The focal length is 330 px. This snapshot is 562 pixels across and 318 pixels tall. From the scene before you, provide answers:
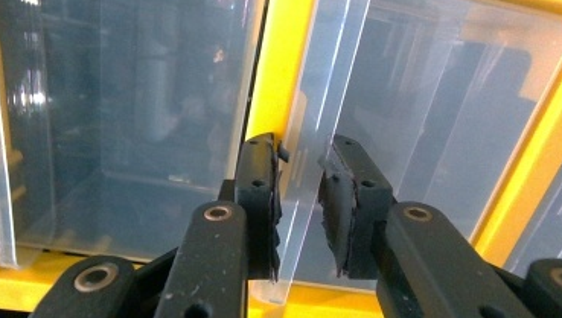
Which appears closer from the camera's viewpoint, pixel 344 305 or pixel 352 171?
pixel 352 171

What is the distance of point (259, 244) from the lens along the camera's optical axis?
77mm

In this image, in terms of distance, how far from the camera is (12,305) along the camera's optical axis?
115 mm

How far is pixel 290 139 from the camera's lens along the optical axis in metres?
0.090

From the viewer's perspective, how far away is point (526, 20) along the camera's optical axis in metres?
0.110

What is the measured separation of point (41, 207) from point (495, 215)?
0.556 feet

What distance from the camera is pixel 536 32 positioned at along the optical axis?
0.358 feet

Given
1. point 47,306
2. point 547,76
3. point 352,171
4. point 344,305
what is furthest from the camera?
point 344,305

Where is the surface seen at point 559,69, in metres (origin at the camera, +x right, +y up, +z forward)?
(0.088, 0.029, 0.107)

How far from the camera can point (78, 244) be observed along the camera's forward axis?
12.3 cm

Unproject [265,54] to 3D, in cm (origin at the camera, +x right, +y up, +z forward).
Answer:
(-0.5, 3.1, 9.6)

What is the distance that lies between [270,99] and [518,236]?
0.344 feet

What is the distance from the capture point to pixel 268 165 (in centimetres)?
7.8

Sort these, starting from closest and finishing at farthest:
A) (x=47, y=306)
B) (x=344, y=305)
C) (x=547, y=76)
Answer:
(x=47, y=306)
(x=547, y=76)
(x=344, y=305)

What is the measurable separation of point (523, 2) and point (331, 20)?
0.220 feet

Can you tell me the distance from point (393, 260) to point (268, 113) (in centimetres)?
5.4

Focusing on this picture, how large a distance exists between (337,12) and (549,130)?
0.272 ft

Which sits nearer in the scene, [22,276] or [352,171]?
[352,171]

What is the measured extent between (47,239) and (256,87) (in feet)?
0.331

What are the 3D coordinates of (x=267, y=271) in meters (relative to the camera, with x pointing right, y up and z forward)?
(-0.003, -0.027, 0.080)

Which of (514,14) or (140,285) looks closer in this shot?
(140,285)

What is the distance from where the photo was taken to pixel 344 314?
0.133 m

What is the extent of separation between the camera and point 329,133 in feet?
0.295
